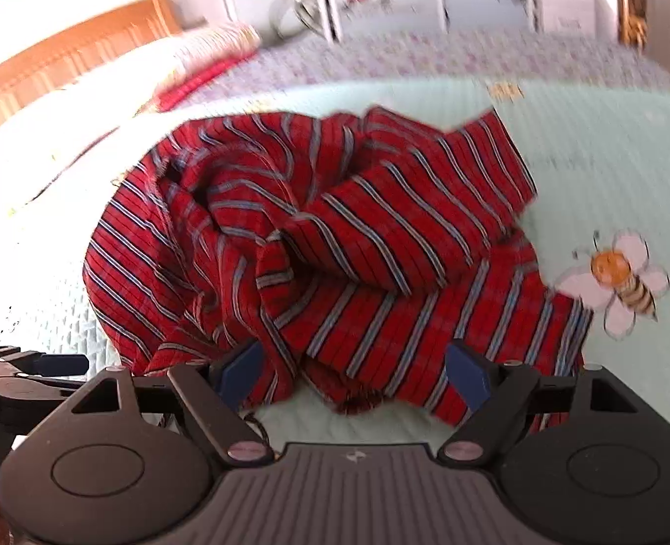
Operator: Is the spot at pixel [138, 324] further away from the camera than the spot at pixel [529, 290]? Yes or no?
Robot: Yes.
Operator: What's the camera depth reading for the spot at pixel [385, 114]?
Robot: Roughly 13.2 inches.
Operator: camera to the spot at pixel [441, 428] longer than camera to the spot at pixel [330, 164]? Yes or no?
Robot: No.
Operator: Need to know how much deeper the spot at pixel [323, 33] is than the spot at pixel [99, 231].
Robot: Roughly 64.3 inches.
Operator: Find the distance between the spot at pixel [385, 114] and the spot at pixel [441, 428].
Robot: Roughly 11.2 inches.
